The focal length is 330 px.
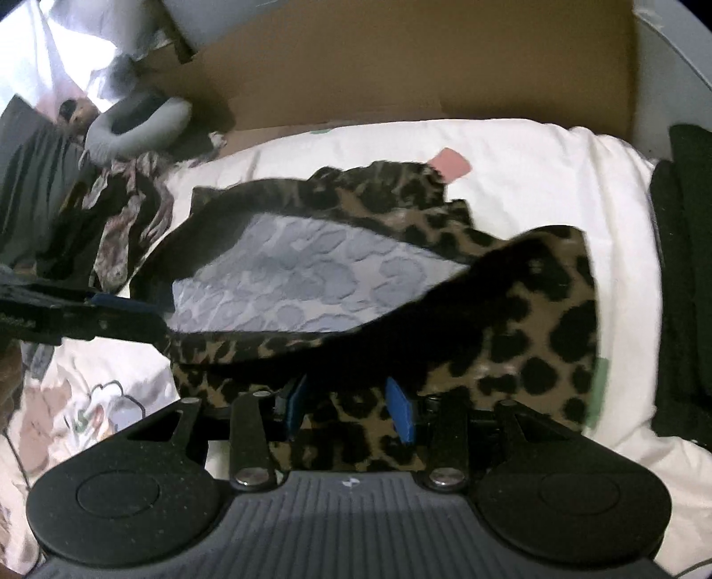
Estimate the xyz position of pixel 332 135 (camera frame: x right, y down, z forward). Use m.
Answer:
(-0.027, -0.225, 0.407)

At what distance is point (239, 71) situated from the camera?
49.0 centimetres

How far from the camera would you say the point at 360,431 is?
16.0 centimetres

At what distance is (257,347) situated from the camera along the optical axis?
0.181 m

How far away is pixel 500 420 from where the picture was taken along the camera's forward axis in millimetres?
79

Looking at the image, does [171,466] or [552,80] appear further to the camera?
[552,80]

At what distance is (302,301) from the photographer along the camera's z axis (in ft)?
0.657

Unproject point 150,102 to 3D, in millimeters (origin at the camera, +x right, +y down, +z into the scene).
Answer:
(-493, -490, 587)

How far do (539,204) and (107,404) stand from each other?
1.495 ft

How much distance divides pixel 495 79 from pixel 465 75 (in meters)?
0.035

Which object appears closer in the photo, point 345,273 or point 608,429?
point 608,429

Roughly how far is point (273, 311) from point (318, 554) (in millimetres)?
175

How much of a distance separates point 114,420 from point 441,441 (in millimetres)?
336

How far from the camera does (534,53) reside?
0.215m

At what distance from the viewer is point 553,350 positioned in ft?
0.424

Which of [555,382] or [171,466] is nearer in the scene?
[171,466]

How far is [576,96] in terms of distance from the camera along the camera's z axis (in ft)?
0.746
